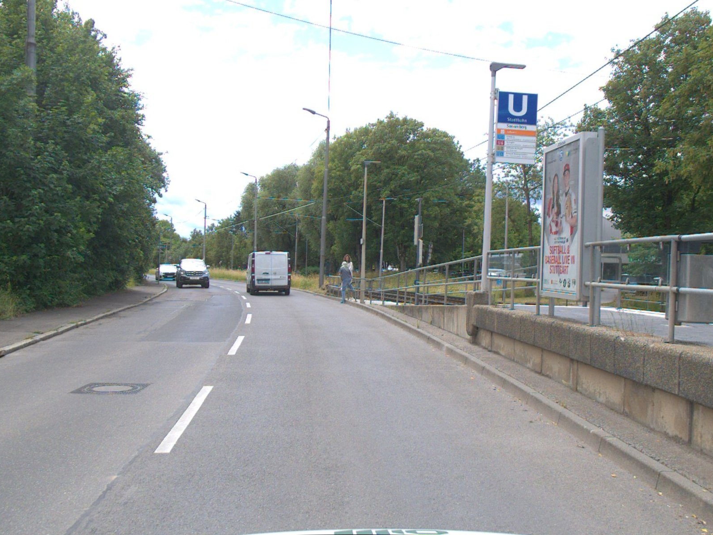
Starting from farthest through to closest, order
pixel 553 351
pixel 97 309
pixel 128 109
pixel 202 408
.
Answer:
pixel 128 109 → pixel 97 309 → pixel 553 351 → pixel 202 408

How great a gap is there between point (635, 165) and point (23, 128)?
1208 inches

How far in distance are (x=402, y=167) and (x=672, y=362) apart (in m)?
64.9

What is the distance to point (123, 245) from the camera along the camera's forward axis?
2691cm

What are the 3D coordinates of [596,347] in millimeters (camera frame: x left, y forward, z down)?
(-2457, 7374, 774)

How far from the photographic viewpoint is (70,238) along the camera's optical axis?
1918 cm

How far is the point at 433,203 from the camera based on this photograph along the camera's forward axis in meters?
69.5

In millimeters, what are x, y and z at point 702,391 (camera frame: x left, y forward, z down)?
(-2576, 5378, 878)

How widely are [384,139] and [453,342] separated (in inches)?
2242

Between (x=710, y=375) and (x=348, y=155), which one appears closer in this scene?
(x=710, y=375)

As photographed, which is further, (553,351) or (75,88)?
(75,88)

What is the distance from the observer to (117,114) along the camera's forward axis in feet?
84.0

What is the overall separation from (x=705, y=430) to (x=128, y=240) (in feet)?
79.2

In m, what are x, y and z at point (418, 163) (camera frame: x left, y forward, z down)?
(-6.35, 73.77, -10.19)

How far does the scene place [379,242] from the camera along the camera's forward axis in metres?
77.5

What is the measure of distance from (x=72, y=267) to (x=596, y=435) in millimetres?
19150

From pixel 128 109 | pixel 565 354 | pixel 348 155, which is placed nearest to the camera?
pixel 565 354

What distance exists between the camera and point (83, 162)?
2071 centimetres

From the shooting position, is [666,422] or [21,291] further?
[21,291]

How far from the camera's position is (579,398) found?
7670 millimetres

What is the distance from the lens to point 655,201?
36.1m

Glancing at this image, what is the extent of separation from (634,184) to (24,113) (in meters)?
29.5

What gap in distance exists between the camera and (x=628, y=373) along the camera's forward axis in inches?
261
